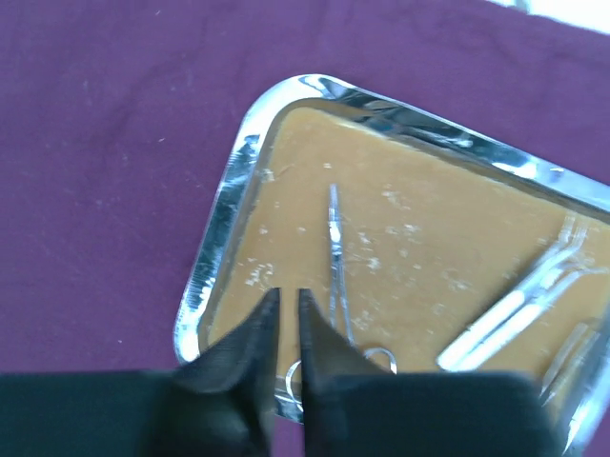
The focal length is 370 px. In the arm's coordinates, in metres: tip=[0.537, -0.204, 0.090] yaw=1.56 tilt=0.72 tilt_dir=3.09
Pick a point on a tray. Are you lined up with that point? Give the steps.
Tray: at (398, 121)
Where the gripper would land if lowered straight down: (291, 259)
Gap right in the picture ≈ 0.058 m
Gap up in the picture ≈ 0.077 m
Picture right, in the arm's axes = (cos(yaw), sin(yaw)) = (cos(1.56), sin(1.56)) = (0.011, 1.000)
Picture up, in the arm's axes = (-sin(yaw), cos(yaw)) = (-1.000, 0.011)
Move = gap right × picture right + gap up × picture up = 0.058 × (0.011, 1.000) + 0.077 × (-1.000, 0.011) = (-0.076, 0.059) m
Goal = tip + move = (0.537, -0.204) + (-0.076, 0.059) = (0.461, -0.145) m
Length of the move = √((-0.076)² + 0.059²) = 0.096 m
Lined up (within 0.02 m)? 0.096 ≥ 0.02, so no
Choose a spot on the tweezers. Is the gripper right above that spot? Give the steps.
Tweezers: at (532, 297)
Where the gripper would land if lowered straight down: (291, 259)
Gap right in the picture ≈ 0.145 m
Gap up in the picture ≈ -0.024 m
Picture right, in the arm's axes = (cos(yaw), sin(yaw)) = (cos(1.56), sin(1.56)) = (0.011, 1.000)
Picture up, in the arm's axes = (-sin(yaw), cos(yaw)) = (-1.000, 0.011)
Move = gap right × picture right + gap up × picture up = 0.145 × (0.011, 1.000) + (-0.024) × (-1.000, 0.011) = (0.026, 0.145) m
Goal = tip + move = (0.537, -0.204) + (0.026, 0.145) = (0.563, -0.059) m
Length of the move = √(0.026² + 0.145²) = 0.147 m
Lined up (within 0.02 m)? 0.147 ≥ 0.02, so no
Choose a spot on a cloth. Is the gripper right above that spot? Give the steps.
Cloth: at (126, 94)
Where the gripper would land if lowered straight down: (291, 259)
Gap right in the picture ≈ -0.089 m
Gap up in the picture ≈ 0.090 m
Picture right, in the arm's axes = (cos(yaw), sin(yaw)) = (cos(1.56), sin(1.56)) = (0.011, 1.000)
Picture up, in the arm's axes = (-sin(yaw), cos(yaw)) = (-1.000, 0.011)
Move = gap right × picture right + gap up × picture up = -0.089 × (0.011, 1.000) + 0.090 × (-1.000, 0.011) = (-0.091, -0.088) m
Goal = tip + move = (0.537, -0.204) + (-0.091, -0.088) = (0.446, -0.292) m
Length of the move = √((-0.091)² + (-0.088)²) = 0.127 m
Lined up (within 0.02 m)? 0.127 ≥ 0.02, so no
